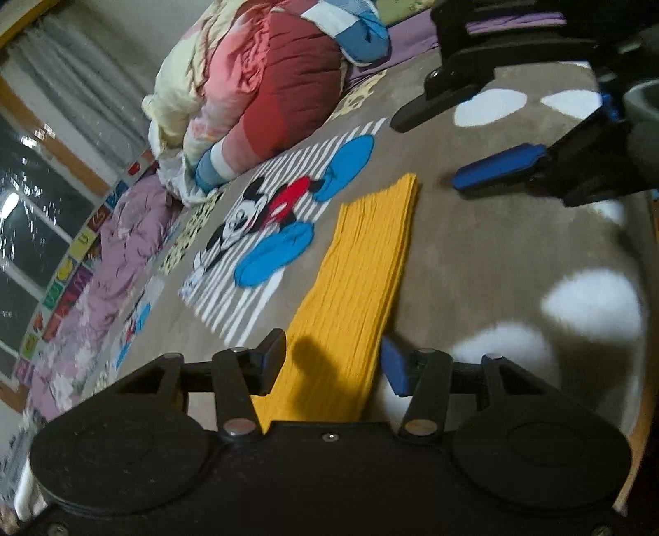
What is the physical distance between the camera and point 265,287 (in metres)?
0.273

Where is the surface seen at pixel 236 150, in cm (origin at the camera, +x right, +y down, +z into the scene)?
(-20.2, -24.4, 60.0)

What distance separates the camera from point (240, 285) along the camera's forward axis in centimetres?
31.6

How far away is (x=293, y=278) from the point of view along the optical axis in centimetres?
24.8

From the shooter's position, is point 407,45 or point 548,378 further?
point 407,45

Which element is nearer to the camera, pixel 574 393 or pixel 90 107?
pixel 574 393

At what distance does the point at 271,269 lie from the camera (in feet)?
0.938

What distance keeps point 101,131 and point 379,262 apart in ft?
6.237

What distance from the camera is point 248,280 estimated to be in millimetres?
306

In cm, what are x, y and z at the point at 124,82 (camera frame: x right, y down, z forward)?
(-124.0, -109.5, 127.3)

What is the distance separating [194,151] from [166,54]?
1197 mm

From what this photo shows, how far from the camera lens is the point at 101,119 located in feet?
4.091

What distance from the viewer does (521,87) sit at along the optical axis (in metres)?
0.193

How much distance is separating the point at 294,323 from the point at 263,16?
69.8 cm

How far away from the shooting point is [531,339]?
101 millimetres

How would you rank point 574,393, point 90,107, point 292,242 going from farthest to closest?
point 90,107 → point 292,242 → point 574,393

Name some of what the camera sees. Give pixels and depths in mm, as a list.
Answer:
- yellow ribbed cloth (358, 280): 179 mm
- lilac quilt (124, 256): 1232 mm
- brown blanket (494, 256): 135 mm

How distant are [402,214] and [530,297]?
98mm
